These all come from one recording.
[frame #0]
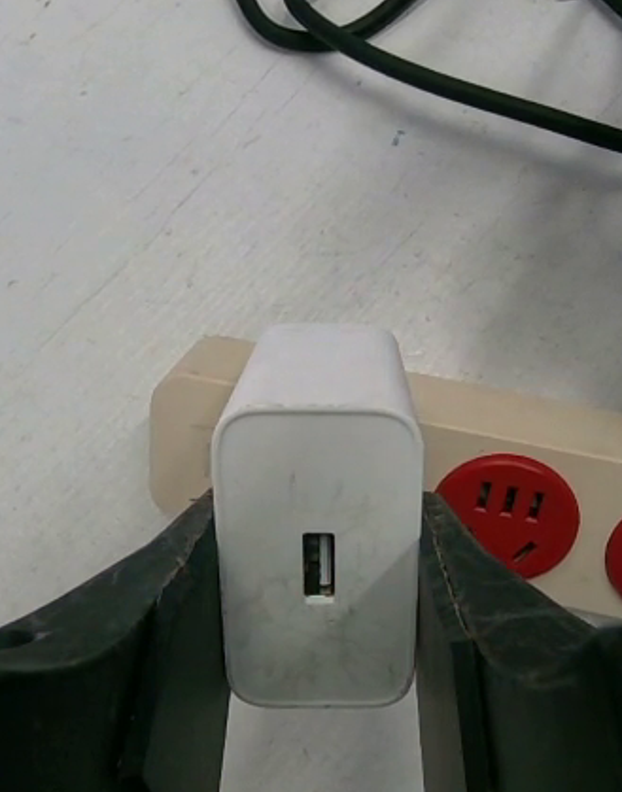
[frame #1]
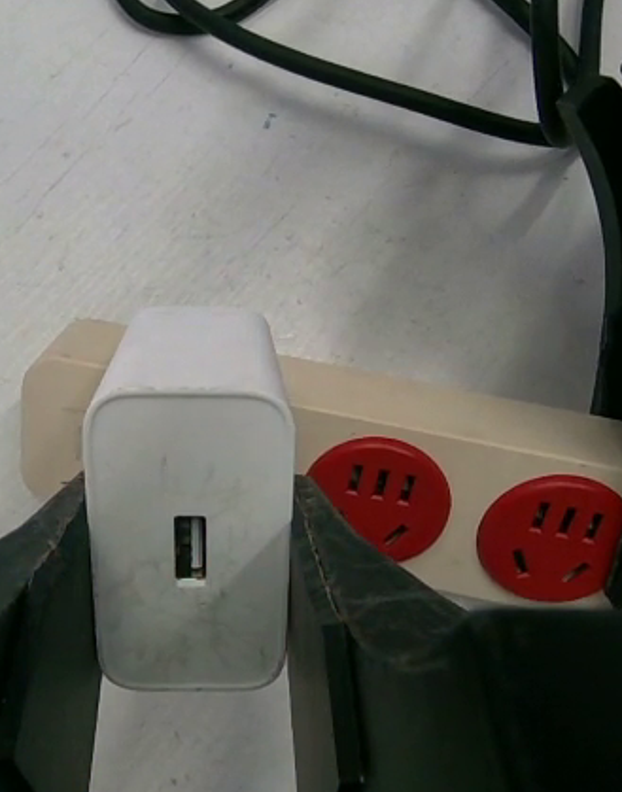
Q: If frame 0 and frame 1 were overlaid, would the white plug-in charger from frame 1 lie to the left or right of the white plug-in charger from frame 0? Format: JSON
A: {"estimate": "left"}
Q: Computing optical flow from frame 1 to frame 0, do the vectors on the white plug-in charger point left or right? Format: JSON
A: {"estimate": "right"}
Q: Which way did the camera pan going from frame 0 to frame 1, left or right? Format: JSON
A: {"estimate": "right"}
